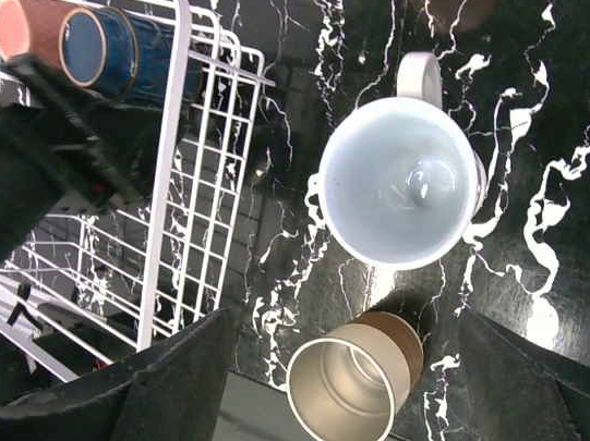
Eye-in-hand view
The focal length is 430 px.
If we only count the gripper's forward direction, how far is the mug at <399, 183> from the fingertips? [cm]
13.8 cm
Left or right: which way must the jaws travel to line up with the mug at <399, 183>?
Right
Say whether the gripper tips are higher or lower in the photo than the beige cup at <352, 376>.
Higher
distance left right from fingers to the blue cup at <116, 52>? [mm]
Left: 153 mm
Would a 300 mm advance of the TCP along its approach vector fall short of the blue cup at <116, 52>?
No
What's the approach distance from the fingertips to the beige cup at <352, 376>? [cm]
6.8 cm
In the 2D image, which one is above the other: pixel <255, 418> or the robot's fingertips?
The robot's fingertips
